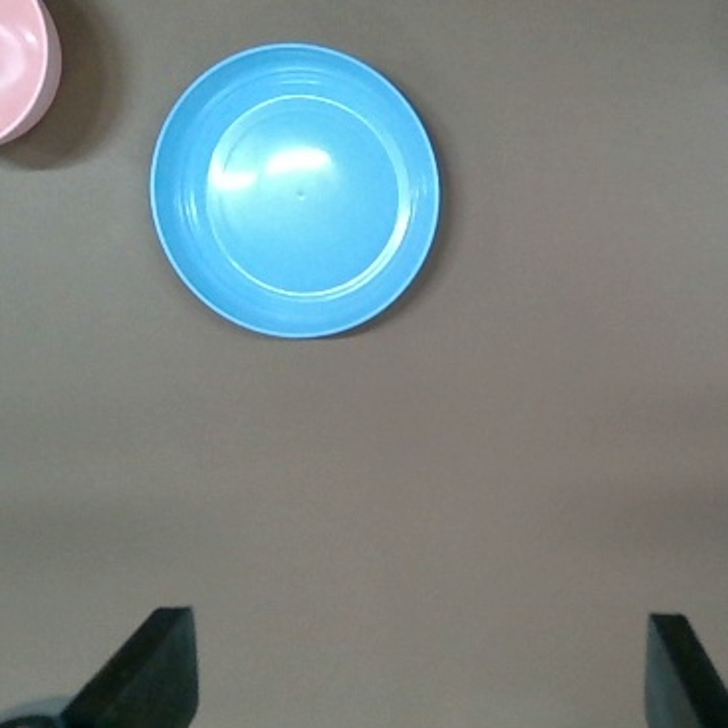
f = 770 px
### Tell me if the blue plate would slide into a 8.3 centimeters opening without touching the sides. (yes/no)
No

### Depth of the blue plate from the viewer, in cm? Roughly is fine.
54 centimeters

